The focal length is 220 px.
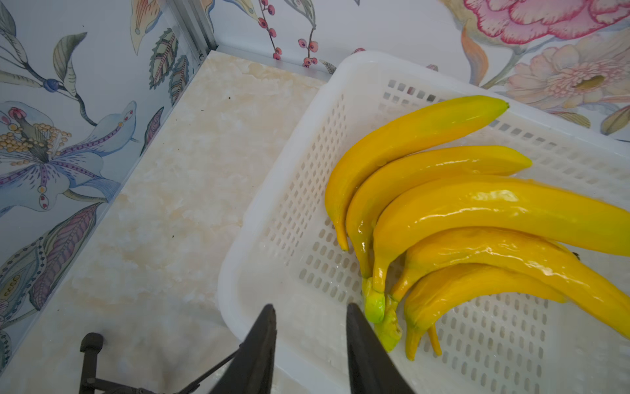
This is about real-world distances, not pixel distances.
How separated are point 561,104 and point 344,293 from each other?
0.370 meters

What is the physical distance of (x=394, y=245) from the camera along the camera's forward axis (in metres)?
0.181

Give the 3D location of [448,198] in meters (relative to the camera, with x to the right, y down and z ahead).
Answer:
(0.102, 0.005, 0.165)

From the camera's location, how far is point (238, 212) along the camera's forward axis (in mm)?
276

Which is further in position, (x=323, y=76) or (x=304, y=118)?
(x=323, y=76)

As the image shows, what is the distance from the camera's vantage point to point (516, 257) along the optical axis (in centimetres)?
17.9

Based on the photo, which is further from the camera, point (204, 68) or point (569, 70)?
point (204, 68)

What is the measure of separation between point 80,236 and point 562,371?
1.934 ft

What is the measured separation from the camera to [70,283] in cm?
24.7

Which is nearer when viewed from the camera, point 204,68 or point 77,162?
point 77,162

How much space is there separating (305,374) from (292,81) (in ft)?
1.116

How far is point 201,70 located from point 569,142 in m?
0.457

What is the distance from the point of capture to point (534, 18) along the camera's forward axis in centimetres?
23.2

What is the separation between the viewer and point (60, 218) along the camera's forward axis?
0.277 meters

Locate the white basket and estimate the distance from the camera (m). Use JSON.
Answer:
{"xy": [309, 115], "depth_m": 0.197}

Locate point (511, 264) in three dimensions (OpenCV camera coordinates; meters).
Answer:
(0.163, 0.056, 0.181)

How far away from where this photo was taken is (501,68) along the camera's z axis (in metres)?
0.281

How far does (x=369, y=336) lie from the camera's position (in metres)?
0.074
